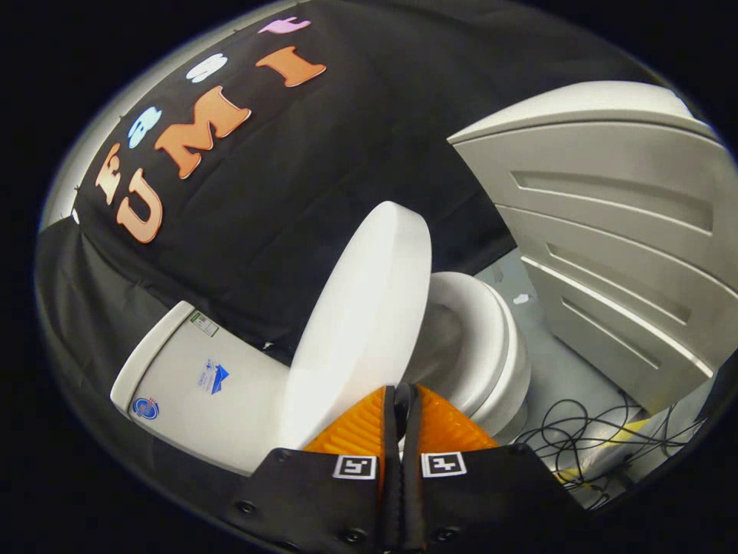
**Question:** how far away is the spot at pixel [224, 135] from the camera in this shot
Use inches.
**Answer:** approx. 28.7 inches

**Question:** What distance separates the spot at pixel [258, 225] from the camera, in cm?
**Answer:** approx. 99.4 centimetres

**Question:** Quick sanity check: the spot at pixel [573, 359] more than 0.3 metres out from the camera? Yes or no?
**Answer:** yes

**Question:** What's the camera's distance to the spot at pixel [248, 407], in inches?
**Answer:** approx. 17.5 inches

